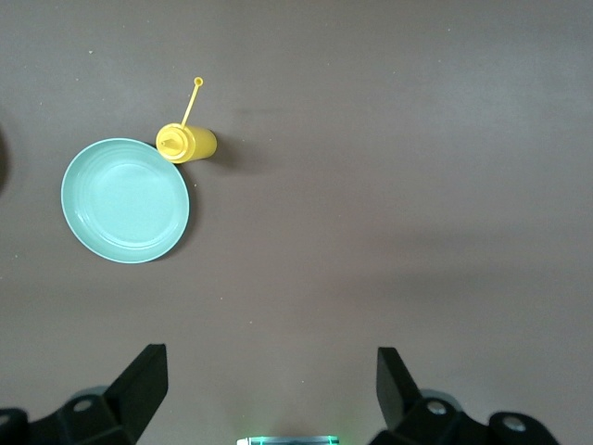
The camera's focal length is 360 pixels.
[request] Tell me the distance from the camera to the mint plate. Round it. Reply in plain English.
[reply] Looks like 0.58 m.
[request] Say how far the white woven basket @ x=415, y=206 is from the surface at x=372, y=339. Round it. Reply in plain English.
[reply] I don't see the white woven basket anywhere in the frame.
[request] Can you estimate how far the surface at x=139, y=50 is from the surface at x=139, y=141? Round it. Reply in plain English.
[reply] approx 0.13 m
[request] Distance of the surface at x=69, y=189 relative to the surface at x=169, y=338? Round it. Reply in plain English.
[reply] It's about 0.30 m.
